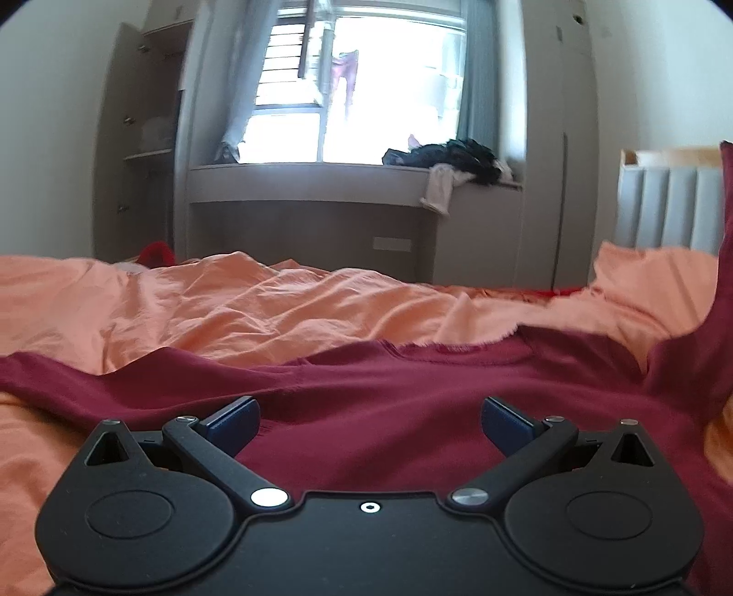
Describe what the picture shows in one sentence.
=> A black two-fingered gripper faces a dark red garment spread out on orange bedding in a bedroom, with a bright window and cupboards in the background.
Which one's nearer, the dark red garment at pixel x=412, y=394 or the spot at x=456, y=249?
=> The dark red garment at pixel x=412, y=394 is the nearer one.
The spot at x=194, y=229 and the spot at x=349, y=210: which one is nearer to the camera?
=> The spot at x=194, y=229 is closer to the camera.
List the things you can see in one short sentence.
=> There is a dark red long-sleeved garment, orange bedding, a padded headboard, a window with curtains, cupboards, a pile of dark cloth on the sill, and a black gripper.
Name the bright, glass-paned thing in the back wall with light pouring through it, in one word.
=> Window
